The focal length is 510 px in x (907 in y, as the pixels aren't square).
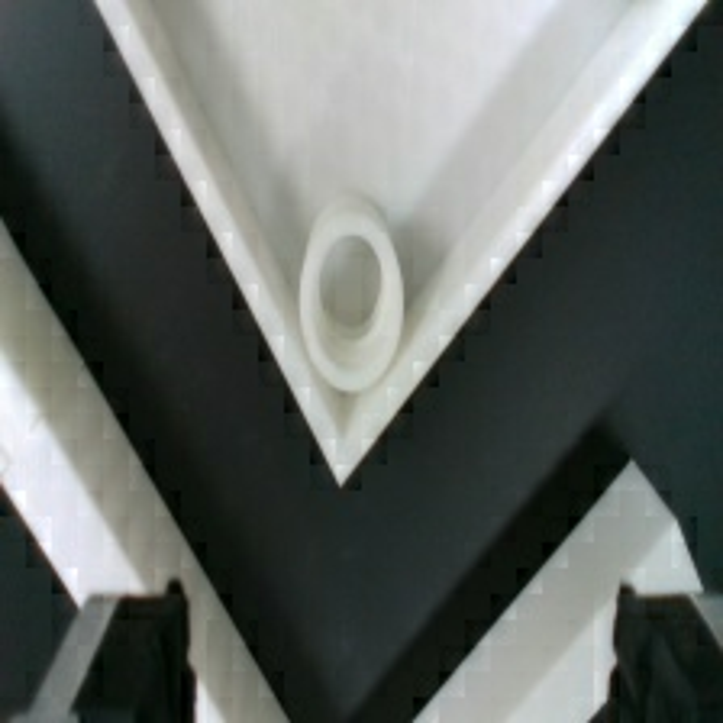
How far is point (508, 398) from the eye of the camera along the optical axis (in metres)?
0.194

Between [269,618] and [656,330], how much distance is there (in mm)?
161

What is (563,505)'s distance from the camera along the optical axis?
19.9 cm

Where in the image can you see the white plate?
[485,130]

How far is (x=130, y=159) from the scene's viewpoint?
0.170m

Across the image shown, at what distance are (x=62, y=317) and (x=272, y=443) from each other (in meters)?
0.076

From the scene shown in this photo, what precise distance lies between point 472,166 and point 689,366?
9.6 centimetres

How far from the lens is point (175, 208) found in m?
0.173

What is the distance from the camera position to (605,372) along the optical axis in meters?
0.194

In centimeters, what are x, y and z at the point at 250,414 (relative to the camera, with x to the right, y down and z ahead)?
(-4.3, 1.2, 18.8)

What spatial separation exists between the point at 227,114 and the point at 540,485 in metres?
0.139

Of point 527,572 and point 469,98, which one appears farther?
point 527,572

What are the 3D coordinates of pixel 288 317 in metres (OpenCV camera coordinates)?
(-0.025, -0.007, 0.162)

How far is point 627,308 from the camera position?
191 millimetres

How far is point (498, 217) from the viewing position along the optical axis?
161mm

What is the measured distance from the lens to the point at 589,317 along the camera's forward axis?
0.625 ft

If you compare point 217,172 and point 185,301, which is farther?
point 185,301
